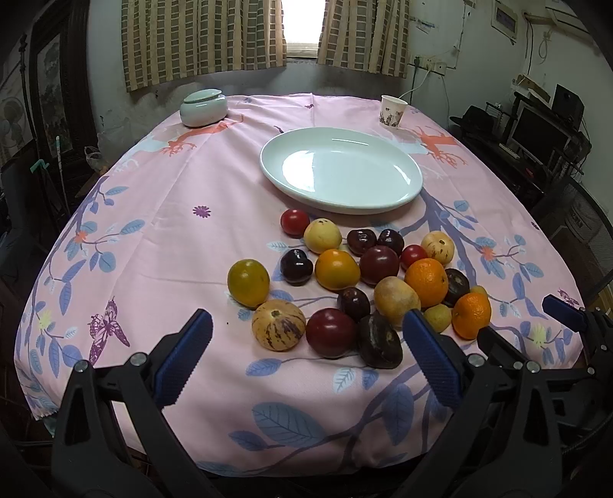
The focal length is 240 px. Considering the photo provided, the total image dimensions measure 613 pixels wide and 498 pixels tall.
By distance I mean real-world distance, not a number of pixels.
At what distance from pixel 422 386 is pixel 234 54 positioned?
1.22 metres

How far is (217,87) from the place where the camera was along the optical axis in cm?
101.8

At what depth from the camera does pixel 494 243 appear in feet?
0.90

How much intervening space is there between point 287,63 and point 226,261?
1.20 m

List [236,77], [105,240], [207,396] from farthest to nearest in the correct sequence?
[236,77] → [105,240] → [207,396]

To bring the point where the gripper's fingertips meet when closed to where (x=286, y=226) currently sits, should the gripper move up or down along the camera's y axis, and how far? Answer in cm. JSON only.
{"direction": "up", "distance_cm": 5.3}

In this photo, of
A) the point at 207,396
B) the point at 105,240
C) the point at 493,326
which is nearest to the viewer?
the point at 207,396

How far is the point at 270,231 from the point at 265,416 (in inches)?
7.73

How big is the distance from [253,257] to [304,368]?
130 mm

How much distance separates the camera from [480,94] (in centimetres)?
98.2

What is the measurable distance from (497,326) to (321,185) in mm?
301

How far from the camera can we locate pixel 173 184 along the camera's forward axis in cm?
33.4

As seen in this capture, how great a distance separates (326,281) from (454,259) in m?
0.17

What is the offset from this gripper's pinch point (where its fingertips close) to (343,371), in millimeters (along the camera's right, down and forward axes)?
(27, 58, 21)

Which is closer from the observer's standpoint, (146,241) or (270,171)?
(146,241)

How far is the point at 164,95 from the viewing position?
3.204 feet

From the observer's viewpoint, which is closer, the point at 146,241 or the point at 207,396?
the point at 207,396

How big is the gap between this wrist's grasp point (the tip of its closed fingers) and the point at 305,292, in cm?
9.0

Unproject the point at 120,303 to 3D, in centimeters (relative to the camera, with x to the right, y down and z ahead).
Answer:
(-19.4, 6.3, 18.3)

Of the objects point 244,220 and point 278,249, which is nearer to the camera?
point 278,249

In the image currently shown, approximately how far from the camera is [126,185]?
32.8cm

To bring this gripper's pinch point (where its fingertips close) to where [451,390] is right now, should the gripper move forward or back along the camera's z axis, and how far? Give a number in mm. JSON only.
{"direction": "back", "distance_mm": 72}

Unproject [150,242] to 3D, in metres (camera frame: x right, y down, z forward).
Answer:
(-0.196, -0.001, 0.250)

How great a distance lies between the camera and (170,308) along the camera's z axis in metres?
0.19

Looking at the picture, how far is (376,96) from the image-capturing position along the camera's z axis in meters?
1.11

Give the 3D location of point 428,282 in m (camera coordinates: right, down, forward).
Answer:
(0.109, 0.035, 0.189)

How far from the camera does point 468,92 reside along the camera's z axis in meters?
1.00
